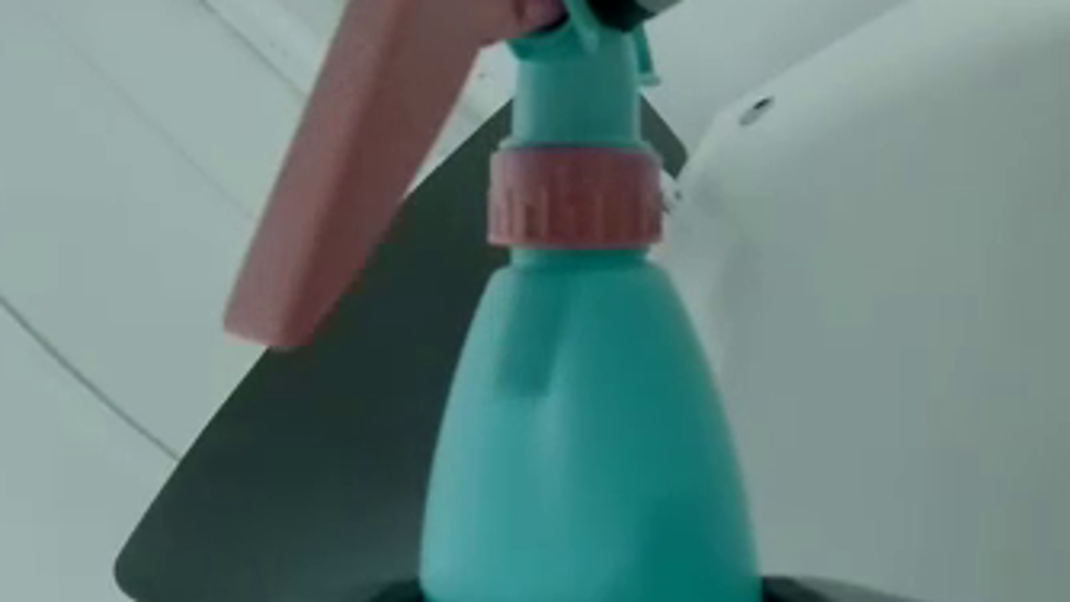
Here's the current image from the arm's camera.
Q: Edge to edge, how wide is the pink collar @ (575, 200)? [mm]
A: 14 millimeters
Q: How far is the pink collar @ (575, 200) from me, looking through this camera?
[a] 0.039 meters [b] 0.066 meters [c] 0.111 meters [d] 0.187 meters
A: [b]
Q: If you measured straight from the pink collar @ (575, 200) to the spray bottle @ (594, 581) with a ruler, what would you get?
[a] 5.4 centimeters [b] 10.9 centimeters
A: [a]
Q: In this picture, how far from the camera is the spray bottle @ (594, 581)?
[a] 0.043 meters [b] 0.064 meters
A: [b]
